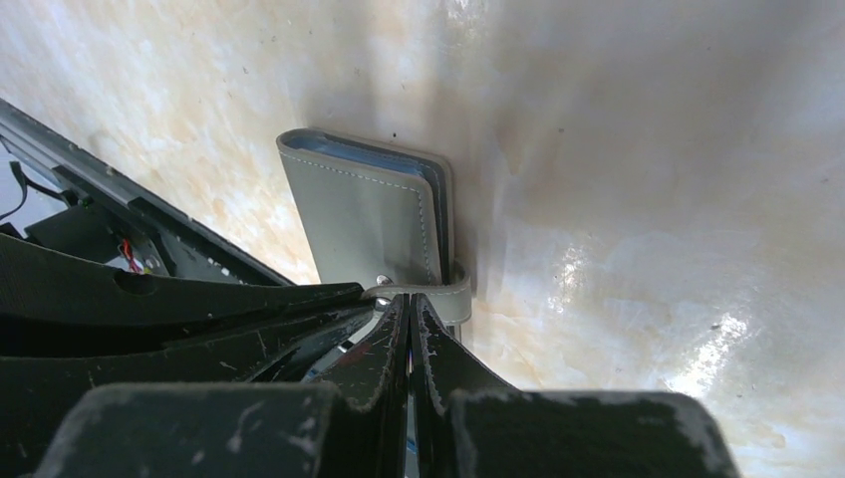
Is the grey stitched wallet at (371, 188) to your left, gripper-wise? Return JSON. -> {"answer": true}
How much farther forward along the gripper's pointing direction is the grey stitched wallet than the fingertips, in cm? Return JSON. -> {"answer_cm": 3}
